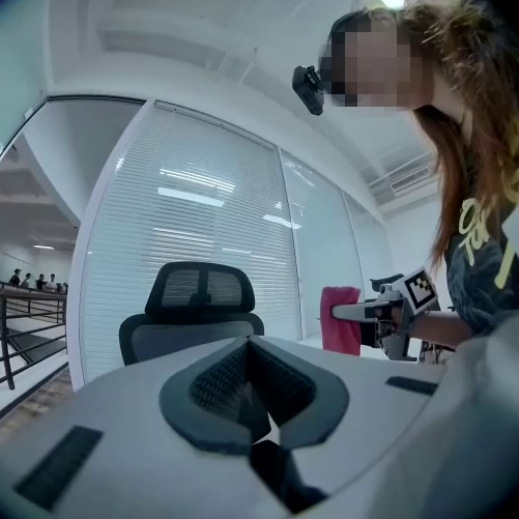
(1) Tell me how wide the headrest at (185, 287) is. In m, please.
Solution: 0.177 m
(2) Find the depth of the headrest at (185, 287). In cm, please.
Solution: 47.9 cm
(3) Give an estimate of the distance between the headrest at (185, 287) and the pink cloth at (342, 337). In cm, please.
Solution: 43.9 cm
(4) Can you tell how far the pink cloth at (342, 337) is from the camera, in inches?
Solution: 9.1 in
